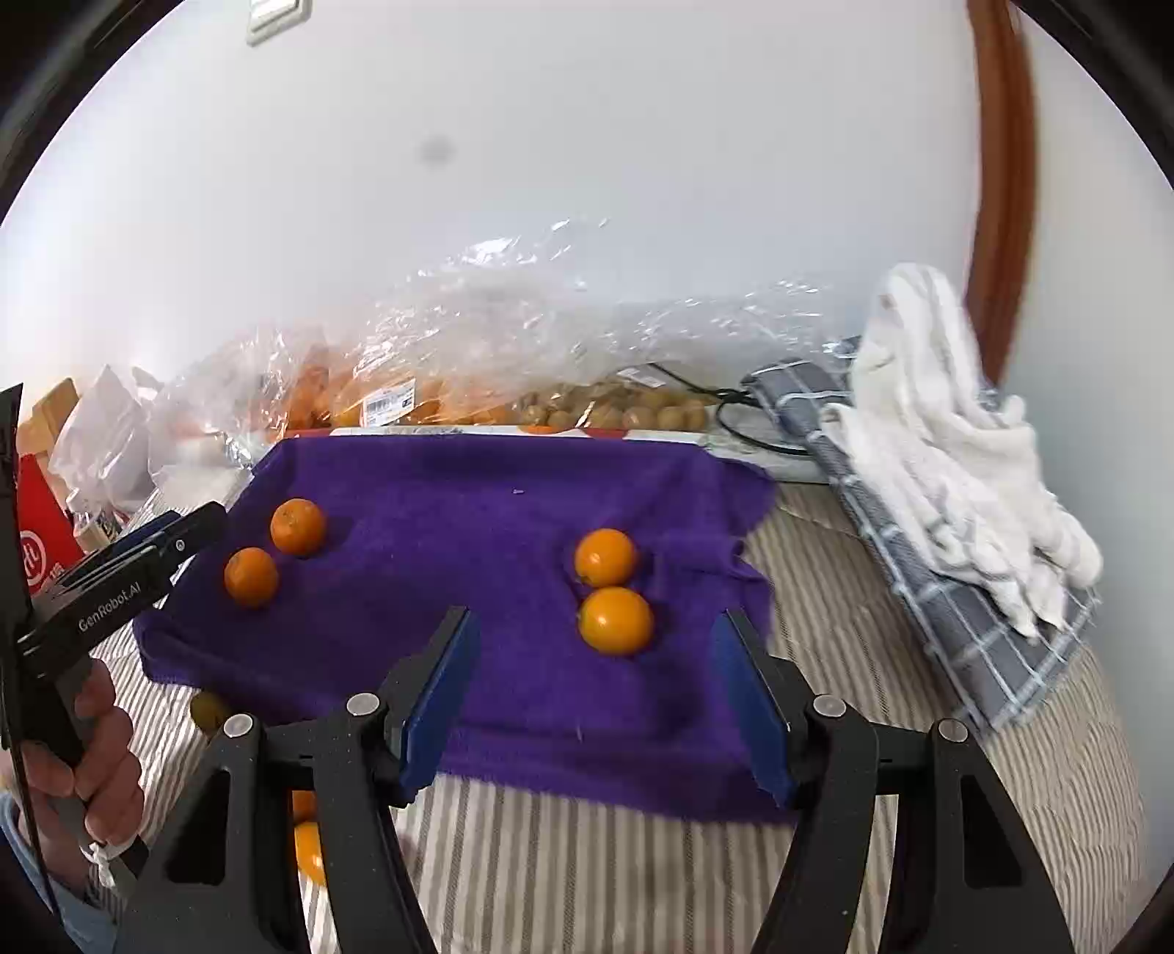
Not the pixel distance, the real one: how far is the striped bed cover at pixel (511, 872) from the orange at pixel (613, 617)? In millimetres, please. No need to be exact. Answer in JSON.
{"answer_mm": 125}

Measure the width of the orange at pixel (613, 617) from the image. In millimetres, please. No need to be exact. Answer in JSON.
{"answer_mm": 35}

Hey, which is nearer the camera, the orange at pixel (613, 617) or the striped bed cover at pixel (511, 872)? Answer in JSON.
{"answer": "striped bed cover"}

